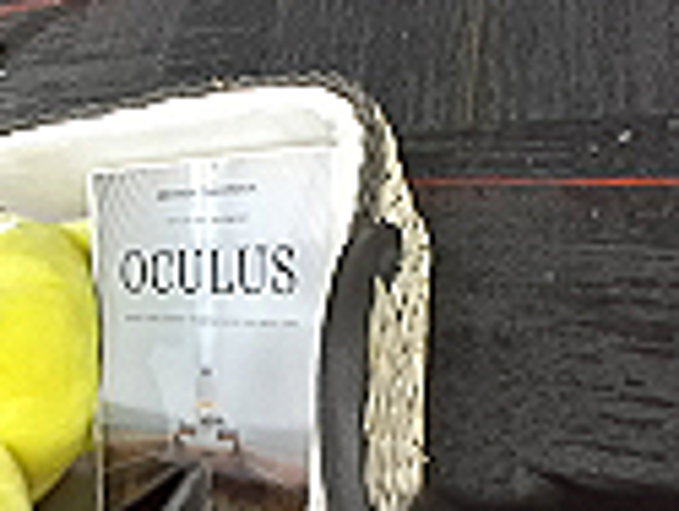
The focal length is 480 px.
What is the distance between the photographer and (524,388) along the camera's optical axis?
331 mm

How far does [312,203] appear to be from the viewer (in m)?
0.25

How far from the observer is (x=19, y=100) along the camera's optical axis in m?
0.59

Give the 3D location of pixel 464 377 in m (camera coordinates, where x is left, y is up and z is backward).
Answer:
(-0.085, -0.085, -0.341)

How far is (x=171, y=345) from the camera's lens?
11.19 inches

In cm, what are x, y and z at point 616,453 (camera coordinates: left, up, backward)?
(-16.6, -12.0, -30.6)

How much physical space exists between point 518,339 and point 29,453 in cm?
32.1

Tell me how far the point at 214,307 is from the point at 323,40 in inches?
12.93

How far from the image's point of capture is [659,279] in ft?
1.10

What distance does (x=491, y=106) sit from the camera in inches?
16.09

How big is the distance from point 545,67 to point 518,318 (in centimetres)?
21.0

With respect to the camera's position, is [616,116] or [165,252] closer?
[165,252]

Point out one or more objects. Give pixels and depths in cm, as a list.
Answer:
- book (203, 312): 27.6 cm

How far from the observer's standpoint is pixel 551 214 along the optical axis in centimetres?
36.6

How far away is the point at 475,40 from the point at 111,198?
0.34 m

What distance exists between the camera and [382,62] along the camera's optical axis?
45.3cm

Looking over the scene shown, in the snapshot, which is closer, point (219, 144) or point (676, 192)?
point (219, 144)
